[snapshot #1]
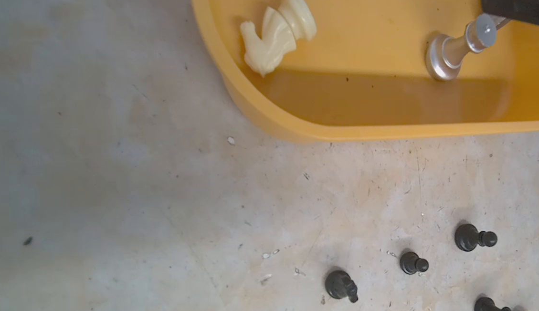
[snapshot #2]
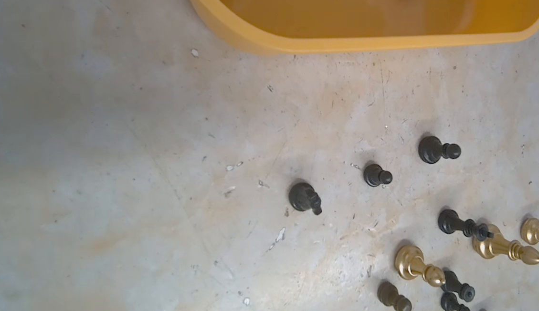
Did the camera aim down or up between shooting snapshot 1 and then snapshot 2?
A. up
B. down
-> B
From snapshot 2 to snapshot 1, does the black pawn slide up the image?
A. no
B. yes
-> A
